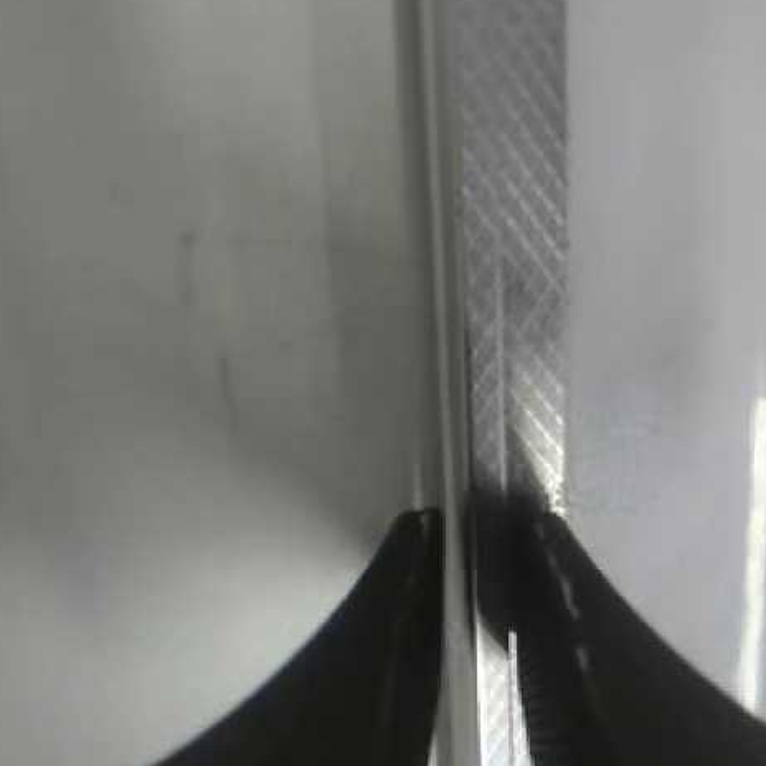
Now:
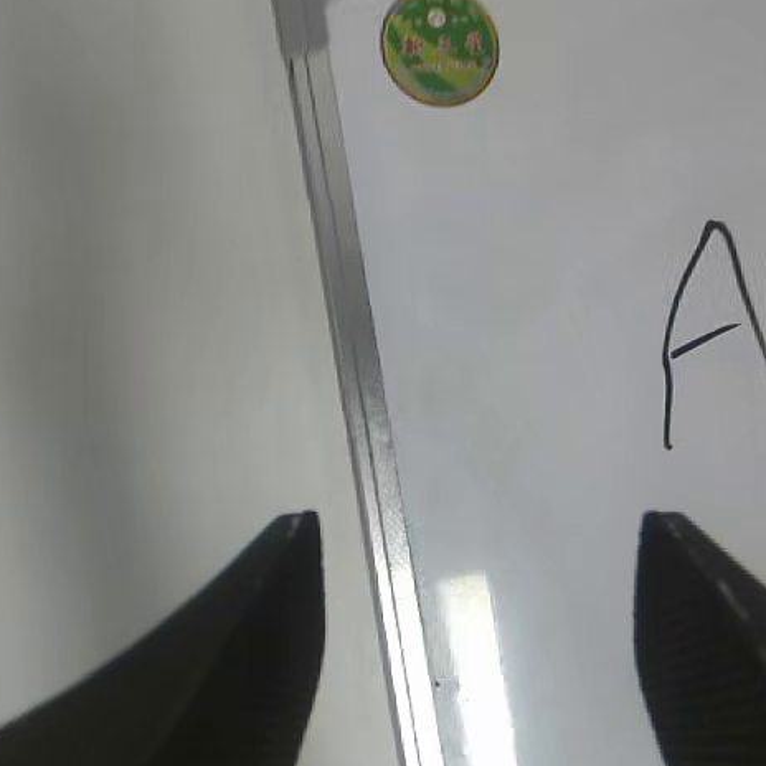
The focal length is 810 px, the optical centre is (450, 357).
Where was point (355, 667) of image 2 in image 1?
out of view
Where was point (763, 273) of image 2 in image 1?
out of view
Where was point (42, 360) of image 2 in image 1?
out of view
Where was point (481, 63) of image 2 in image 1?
out of view
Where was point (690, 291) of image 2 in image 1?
out of view
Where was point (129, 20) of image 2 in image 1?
out of view
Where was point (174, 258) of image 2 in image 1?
out of view
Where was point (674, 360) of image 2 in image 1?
out of view
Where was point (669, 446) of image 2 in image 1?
out of view
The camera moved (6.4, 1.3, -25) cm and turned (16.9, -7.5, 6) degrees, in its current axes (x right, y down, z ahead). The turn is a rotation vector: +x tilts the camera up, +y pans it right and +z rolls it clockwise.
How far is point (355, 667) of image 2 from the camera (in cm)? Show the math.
Match in image 1: out of view, so can't triangulate
Depth ≈ 36.0 cm
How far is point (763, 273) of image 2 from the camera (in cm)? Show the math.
Match in image 1: out of view, so can't triangulate
Depth ≈ 39.9 cm
